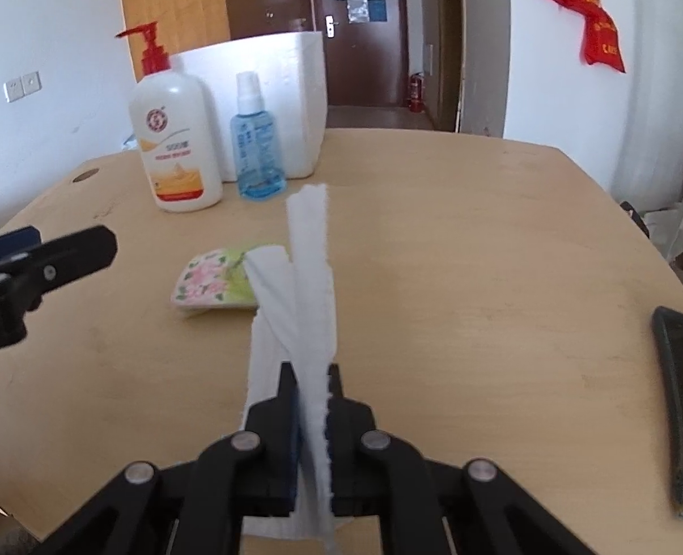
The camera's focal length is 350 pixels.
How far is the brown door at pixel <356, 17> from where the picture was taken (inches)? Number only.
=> 119.9
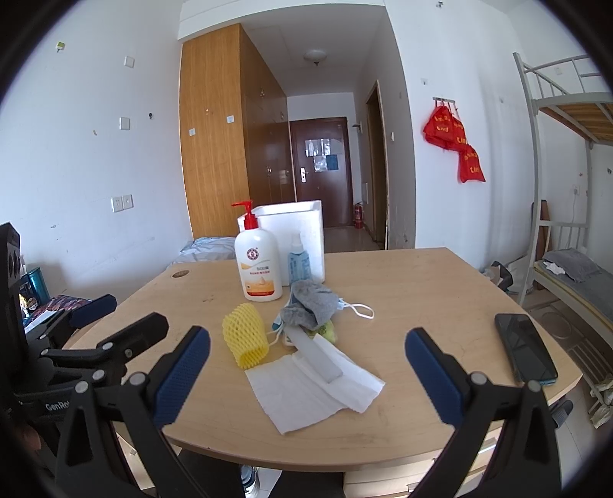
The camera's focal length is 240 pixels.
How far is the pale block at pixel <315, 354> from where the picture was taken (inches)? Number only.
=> 11.3
